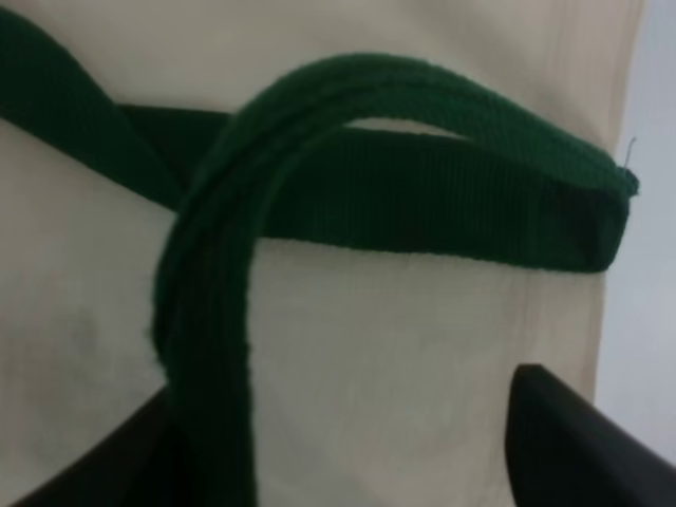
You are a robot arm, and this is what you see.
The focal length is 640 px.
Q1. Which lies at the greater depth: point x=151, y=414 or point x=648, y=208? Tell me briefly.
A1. Of point x=151, y=414 and point x=648, y=208, the one with the larger depth is point x=648, y=208.

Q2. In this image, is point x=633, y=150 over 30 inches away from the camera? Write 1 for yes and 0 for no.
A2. 0

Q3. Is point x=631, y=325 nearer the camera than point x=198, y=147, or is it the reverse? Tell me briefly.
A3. Of point x=631, y=325 and point x=198, y=147, the camera is closer to point x=198, y=147.

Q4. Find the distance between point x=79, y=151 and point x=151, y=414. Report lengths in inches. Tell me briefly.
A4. Going straight from point x=79, y=151 to point x=151, y=414 covers 4.9 inches.

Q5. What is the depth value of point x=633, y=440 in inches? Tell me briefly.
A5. In camera coordinates, point x=633, y=440 has a depth of 3.8 inches.

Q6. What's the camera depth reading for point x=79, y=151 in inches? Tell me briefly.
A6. From where the picture was taken, point x=79, y=151 is about 7.9 inches away.

